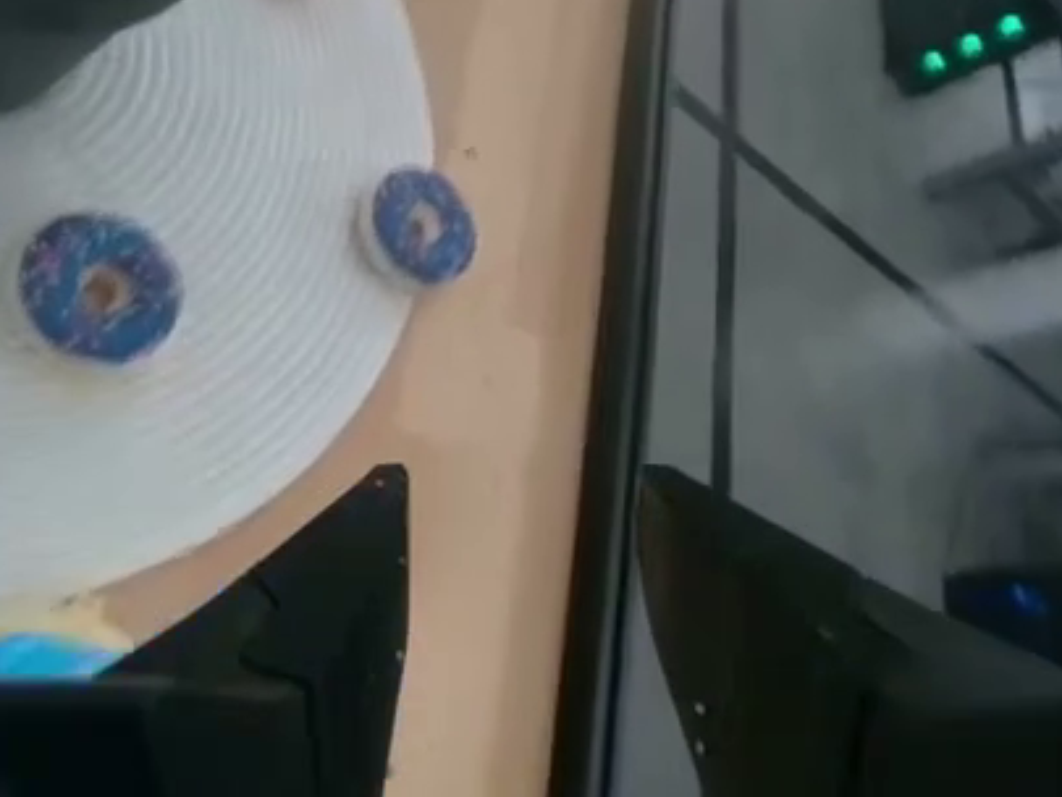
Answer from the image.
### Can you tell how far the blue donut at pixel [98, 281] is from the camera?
About 9.7 inches

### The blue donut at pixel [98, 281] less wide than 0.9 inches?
Nope

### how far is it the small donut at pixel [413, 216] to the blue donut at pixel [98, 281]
About 5.0 inches

